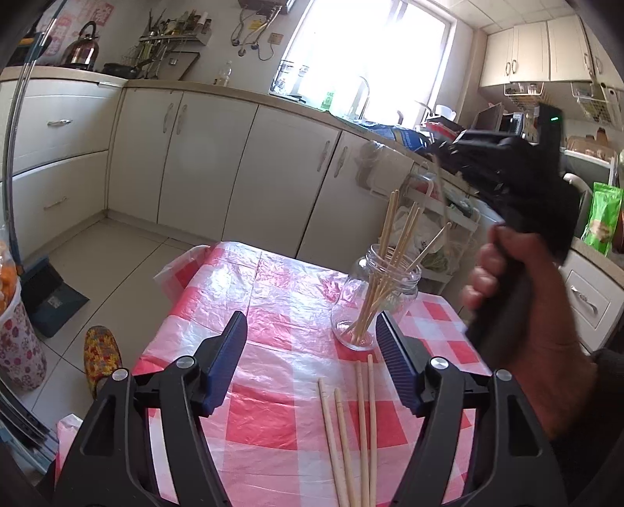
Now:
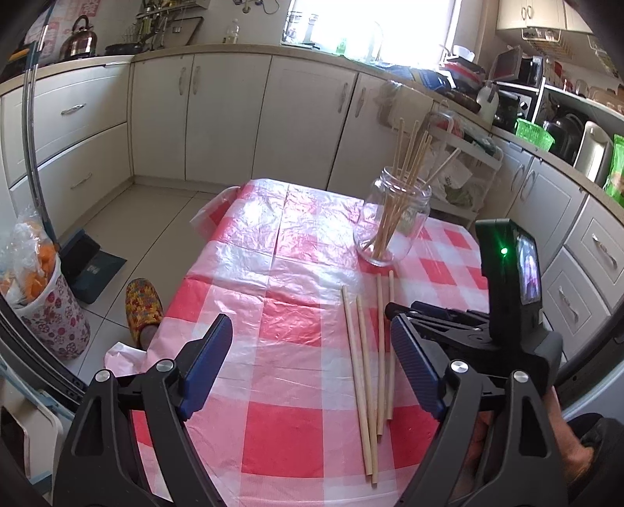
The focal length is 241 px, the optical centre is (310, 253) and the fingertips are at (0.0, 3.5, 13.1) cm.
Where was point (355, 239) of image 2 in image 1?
[331, 320]
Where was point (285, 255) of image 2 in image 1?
[254, 340]
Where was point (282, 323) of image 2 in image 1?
[252, 424]
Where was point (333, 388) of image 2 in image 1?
[313, 492]
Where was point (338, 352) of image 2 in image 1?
[316, 455]
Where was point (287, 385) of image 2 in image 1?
[261, 493]
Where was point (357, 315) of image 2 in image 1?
[336, 412]
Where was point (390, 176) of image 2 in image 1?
[376, 255]
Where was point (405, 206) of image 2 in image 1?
[391, 289]
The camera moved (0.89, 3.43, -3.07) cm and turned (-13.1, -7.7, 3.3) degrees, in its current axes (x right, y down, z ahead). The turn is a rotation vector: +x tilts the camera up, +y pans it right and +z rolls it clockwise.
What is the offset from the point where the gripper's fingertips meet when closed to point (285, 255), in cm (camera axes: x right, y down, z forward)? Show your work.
Same point in image 1: (254, 340)
Lens distortion: too large to triangulate
Depth by eye: about 28.9 cm
Right of the camera = (x - centre x) * depth / focal length = (285 - 310) * 28.9 / 241 = -3.0 cm
Down from the camera = (y - centre y) * depth / focal length = (255 - 253) * 28.9 / 241 = 0.2 cm
Offset = (right, down, depth) - fingertips = (-3.0, 0.2, 28.9) - (0.0, 3.5, 13.1) = (-3.0, -3.3, 15.8) cm
If I closed now, would that point be between the fingertips? no
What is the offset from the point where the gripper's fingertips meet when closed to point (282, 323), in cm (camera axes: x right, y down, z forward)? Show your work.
Same point in image 1: (252, 424)
Lens distortion: too large to triangulate
Depth by eye: about 21.3 cm
Right of the camera: about -2.5 cm
Down from the camera: about 6.4 cm
Offset = (right, down, depth) - fingertips = (-2.5, 6.4, 21.3) - (0.0, 3.5, 13.1) = (-2.5, 2.9, 8.2) cm
If I closed now, would that point be between the fingertips? no
